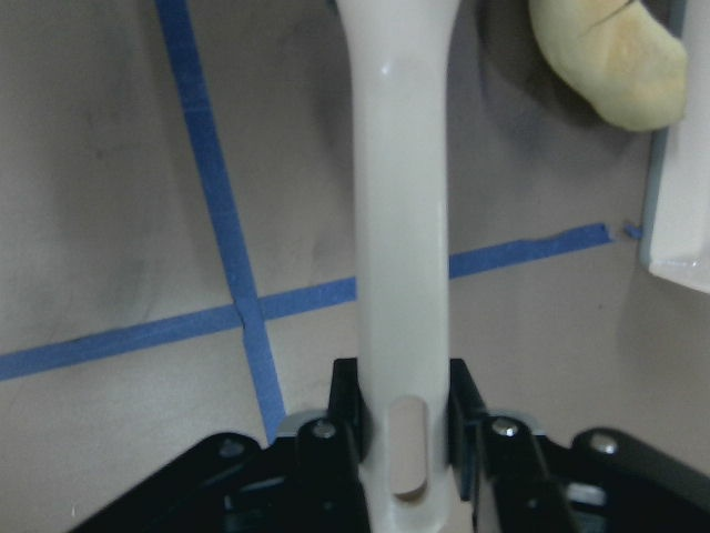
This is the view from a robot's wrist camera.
the spot at (111, 314) rearward offset from the spot at (446, 405) (cm) ... 5.6
the spot at (72, 351) camera distance (cm) ... 19.5
closer: the spot at (389, 463) or the spot at (111, 38) ... spot at (389, 463)
the spot at (455, 495) observed depth (cm) ... 13.4
the spot at (154, 275) range from camera (cm) ... 19.3
